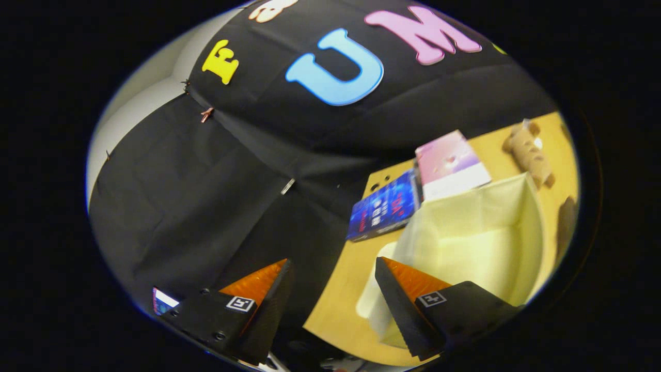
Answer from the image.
what depth is point column 363, row 75 at
Answer in millimeters. Return JSON. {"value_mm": 431}
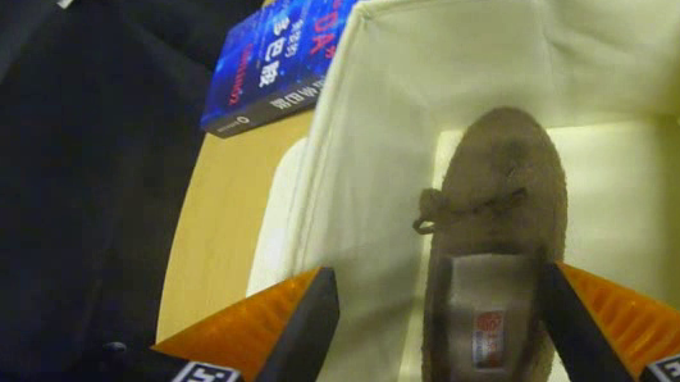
what depth is point column 161, row 315 at
Answer in millimeters. Return JSON. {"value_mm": 487}
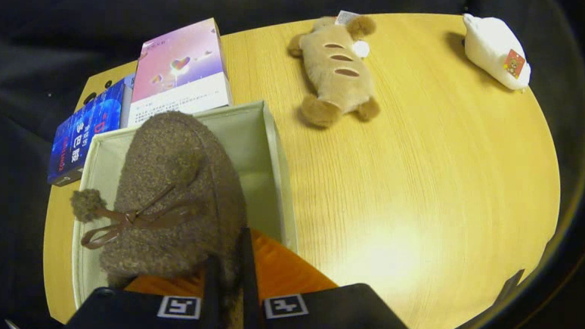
what depth is point column 153, row 195 at
Answer in millimeters. Return JSON. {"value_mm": 117}
